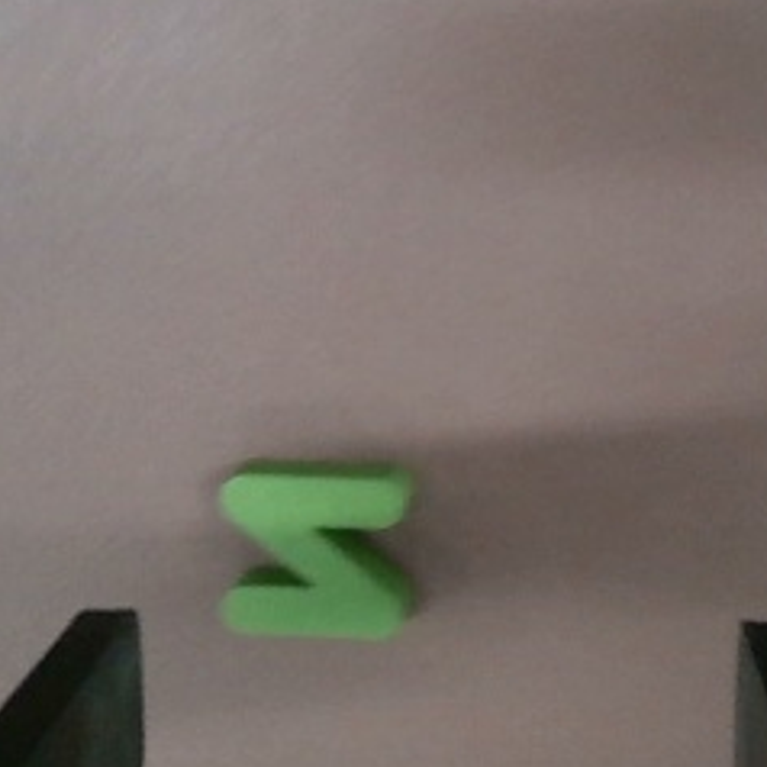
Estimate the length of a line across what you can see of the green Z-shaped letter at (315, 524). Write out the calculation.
True size: about 3.1 cm
Edges: (315, 462), (315, 636)
Apparent size = 636 - 462 = 174 px
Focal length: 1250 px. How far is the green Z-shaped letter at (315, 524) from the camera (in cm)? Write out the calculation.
Depth = focal length * true size / apparent size = 1250 * 3.1 / 174 = 22.3 cm
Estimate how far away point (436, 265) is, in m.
0.218
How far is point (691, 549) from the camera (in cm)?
22.5
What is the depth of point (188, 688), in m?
0.230
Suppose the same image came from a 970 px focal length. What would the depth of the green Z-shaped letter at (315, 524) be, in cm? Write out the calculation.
Depth = focal length * true size / apparent size = 970 * 3.1 / 174 = 17.3 cm
